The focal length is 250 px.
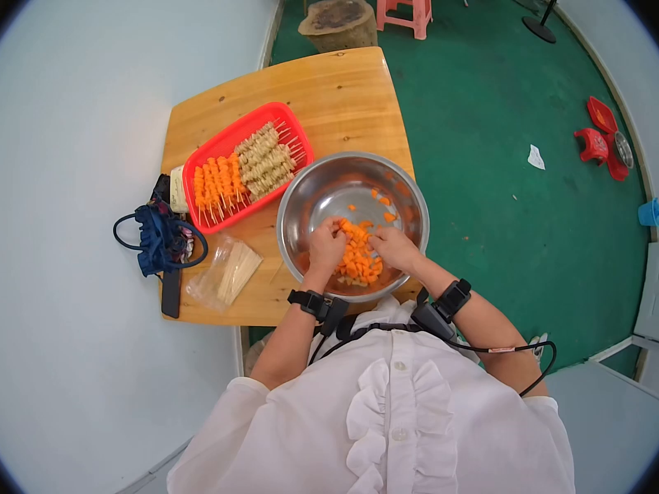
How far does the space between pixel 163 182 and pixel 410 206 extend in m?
0.669

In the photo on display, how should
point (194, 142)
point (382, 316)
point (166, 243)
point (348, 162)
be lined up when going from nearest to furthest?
1. point (382, 316)
2. point (348, 162)
3. point (166, 243)
4. point (194, 142)

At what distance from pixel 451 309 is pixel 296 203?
0.346m

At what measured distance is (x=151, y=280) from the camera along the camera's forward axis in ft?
2.062

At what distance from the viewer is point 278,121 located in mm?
568

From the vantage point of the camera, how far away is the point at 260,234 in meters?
0.592

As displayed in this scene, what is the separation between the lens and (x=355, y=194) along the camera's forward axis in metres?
0.552

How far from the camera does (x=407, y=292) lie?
0.528 meters

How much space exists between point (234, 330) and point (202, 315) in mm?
590

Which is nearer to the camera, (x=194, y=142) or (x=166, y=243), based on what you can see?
(x=166, y=243)

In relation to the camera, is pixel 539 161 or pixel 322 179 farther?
pixel 539 161

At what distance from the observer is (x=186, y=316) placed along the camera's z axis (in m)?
0.625

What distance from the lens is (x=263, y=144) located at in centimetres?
54.9

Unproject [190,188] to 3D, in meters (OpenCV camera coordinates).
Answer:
(-0.341, -0.145, 0.547)

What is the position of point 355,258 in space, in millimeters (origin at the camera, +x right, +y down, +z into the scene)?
(56, 26, 540)

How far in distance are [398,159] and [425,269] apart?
307 mm

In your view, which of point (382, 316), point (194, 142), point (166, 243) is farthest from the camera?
point (194, 142)

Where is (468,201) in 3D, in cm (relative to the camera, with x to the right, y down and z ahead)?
(73.4, -24.1, 117.8)

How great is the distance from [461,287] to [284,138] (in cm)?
50.2

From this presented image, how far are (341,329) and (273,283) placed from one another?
232mm

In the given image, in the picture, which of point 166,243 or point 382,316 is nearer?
point 382,316

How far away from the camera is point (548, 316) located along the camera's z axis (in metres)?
1.048

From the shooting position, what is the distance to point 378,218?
0.549 meters
